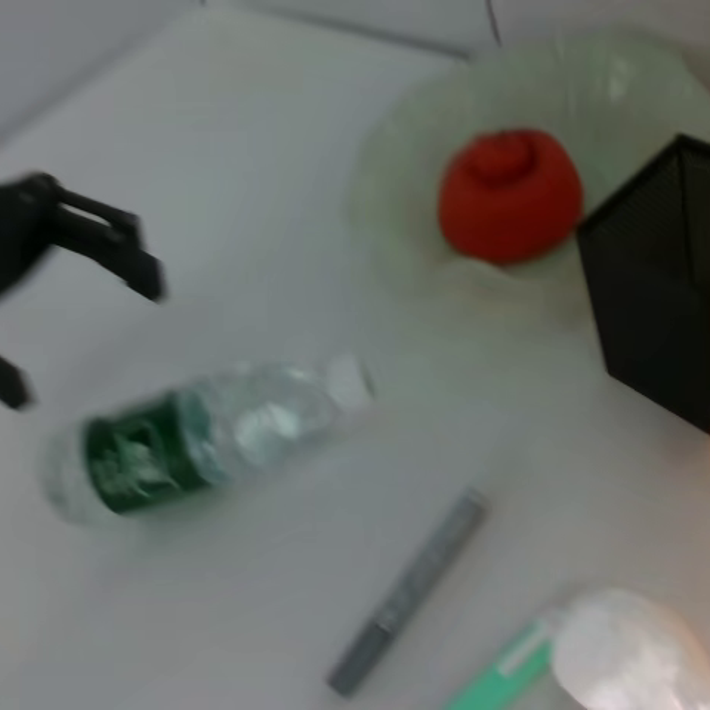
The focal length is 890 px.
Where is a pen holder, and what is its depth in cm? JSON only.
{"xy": [685, 250], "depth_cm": 44.1}
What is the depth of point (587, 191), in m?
0.579
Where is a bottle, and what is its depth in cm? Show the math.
Pixel: (169, 454)
Endpoints: (44, 493), (367, 381)
Size in the image = sqrt((367 - 44)**2 + (493 - 381)**2) = 342 px
Actual size ~ 18.4 cm
Depth = focal length * actual size / size in the image = 890 * 18.4 / 342 = 47.9 cm
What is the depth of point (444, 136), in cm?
60.4
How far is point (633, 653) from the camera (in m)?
0.381
